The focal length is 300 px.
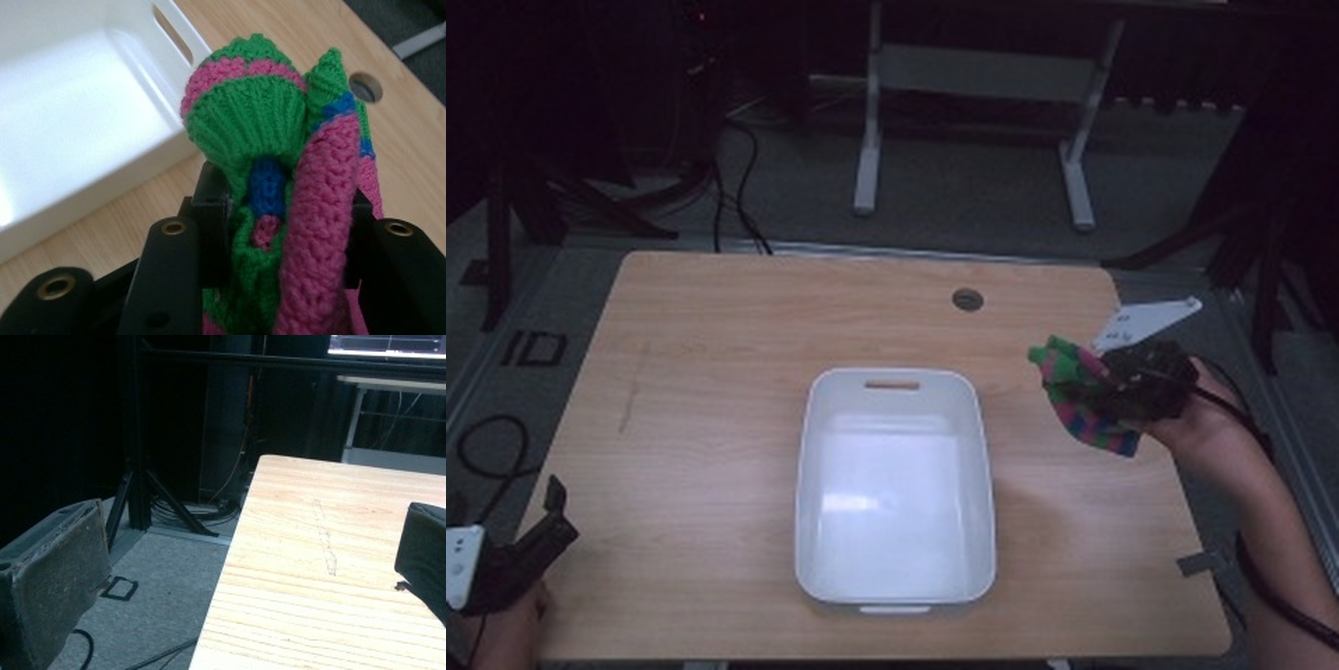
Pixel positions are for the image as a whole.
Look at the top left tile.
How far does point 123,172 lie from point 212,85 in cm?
17.0

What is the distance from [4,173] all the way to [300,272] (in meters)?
0.298

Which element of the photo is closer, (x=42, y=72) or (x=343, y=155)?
(x=343, y=155)

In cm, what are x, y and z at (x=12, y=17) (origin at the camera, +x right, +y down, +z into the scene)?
(-19.5, -13.9, 28.9)

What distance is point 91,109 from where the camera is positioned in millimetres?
313

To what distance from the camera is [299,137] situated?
86 mm

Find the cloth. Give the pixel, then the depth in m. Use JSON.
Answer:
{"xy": [278, 173], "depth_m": 0.085}

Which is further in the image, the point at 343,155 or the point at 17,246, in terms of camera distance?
the point at 17,246

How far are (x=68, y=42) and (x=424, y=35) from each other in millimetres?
1585

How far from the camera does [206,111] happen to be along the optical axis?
0.297ft

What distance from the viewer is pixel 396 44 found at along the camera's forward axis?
52.13 inches

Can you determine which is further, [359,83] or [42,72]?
[359,83]

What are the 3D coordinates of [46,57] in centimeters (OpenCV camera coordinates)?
(-18.5, -11.5, 32.6)

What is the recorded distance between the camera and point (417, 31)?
138.1 centimetres

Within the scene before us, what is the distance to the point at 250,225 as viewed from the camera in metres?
0.082

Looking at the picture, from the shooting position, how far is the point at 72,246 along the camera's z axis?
10.40 inches

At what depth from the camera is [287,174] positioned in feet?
0.284
